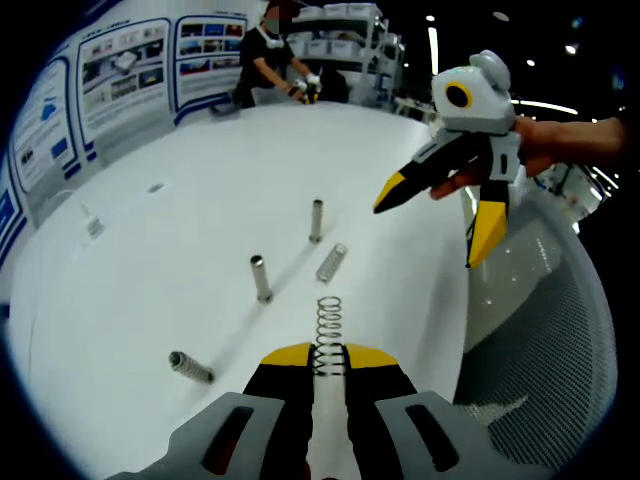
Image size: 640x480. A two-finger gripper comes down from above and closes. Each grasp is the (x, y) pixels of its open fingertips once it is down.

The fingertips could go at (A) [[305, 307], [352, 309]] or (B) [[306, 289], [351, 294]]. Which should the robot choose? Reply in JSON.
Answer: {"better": "A", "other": "slips"}

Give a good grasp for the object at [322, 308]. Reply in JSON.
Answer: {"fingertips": [[304, 312], [351, 312]]}

